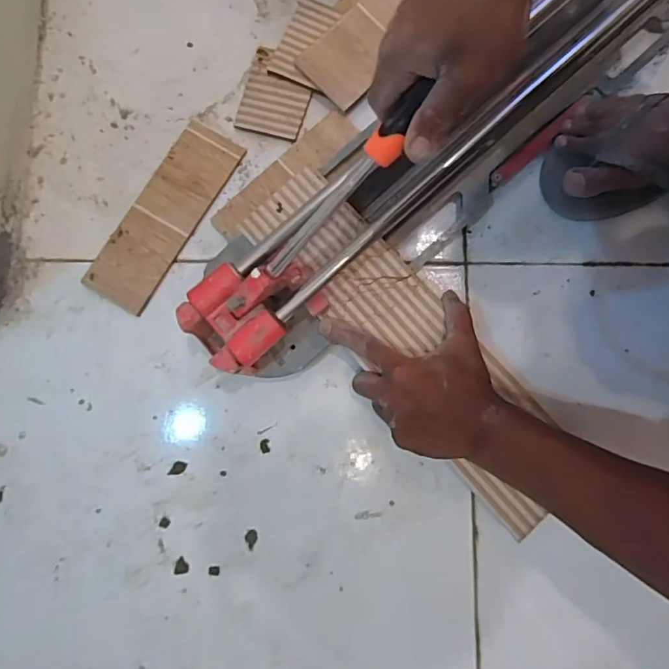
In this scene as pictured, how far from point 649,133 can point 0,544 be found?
2.469ft

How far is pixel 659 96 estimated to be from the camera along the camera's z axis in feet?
1.528

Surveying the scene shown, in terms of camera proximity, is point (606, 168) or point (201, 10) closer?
point (606, 168)

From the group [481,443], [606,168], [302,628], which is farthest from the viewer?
[302,628]

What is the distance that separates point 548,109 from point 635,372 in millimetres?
287

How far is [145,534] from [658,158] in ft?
2.032

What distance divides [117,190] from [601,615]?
64.5cm

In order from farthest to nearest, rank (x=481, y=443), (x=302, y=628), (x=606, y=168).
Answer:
(x=302, y=628) → (x=606, y=168) → (x=481, y=443)

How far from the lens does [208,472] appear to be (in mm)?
524

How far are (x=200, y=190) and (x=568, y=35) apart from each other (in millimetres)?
441

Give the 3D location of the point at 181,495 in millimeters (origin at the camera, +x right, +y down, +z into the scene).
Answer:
(-147, 150, 526)

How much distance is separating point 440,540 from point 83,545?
1.130 ft

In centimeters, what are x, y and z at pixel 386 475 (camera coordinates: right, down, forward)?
(5.3, 13.2, 51.0)

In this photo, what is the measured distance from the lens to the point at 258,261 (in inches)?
17.43

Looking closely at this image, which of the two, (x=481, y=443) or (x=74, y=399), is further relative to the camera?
(x=74, y=399)

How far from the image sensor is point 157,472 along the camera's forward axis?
52.8 centimetres

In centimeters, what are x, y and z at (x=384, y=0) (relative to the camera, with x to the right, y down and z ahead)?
(5.6, -37.5, 50.2)

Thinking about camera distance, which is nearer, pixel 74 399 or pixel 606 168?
pixel 606 168

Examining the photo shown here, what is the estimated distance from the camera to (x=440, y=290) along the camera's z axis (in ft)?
1.690

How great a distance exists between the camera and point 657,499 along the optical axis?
0.332 m

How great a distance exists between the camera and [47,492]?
0.538 m

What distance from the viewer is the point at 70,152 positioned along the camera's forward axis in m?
0.549

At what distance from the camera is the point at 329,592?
1.675ft
